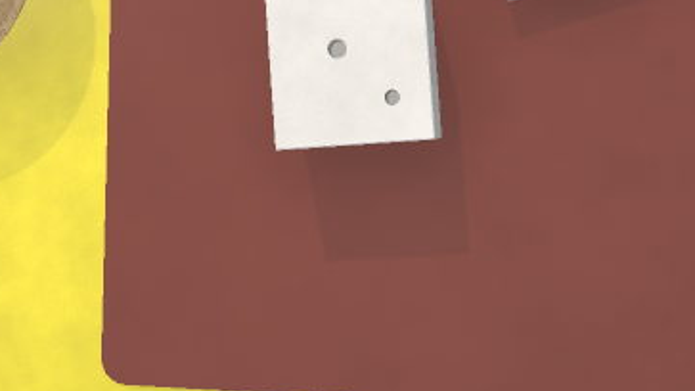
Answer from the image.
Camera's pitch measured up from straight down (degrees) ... 11 deg
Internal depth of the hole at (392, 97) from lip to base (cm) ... 0.9 centimetres
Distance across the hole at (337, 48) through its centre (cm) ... 0.7 centimetres
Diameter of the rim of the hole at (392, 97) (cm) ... 0.6 centimetres
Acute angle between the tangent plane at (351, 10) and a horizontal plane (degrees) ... 0 deg
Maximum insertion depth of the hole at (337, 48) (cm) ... 0.7 centimetres
